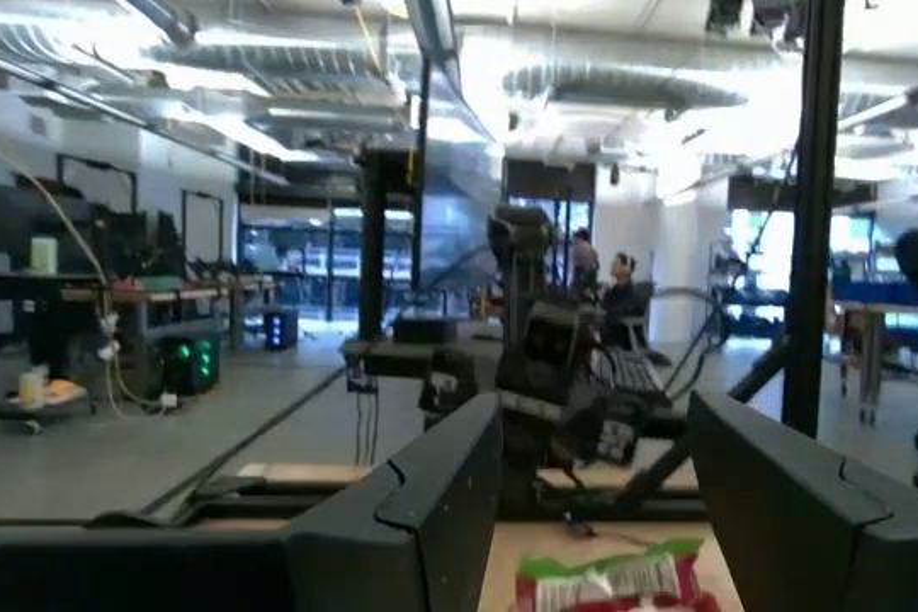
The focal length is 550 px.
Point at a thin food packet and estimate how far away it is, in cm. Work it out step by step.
Pixel: (646, 580)
Endpoints: (517, 575), (694, 575)
Size in pixels = 694 − 517 = 177 px
True size ≈ 10.7 cm
Distance from the camera = focal length × true size / size in pixels = 550 × 10.7 / 177 = 33.2 cm
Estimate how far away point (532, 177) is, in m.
5.55
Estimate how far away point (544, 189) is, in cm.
556.5
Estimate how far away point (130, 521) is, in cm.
54.2
